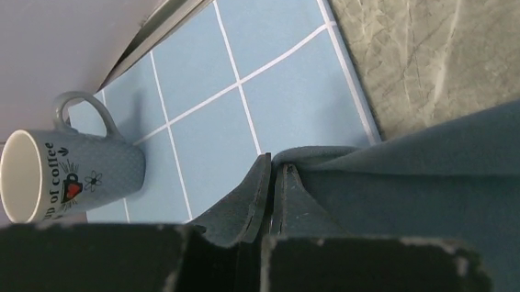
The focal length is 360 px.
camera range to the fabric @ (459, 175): 19.4 cm.
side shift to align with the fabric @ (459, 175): Right: 9.6 cm.
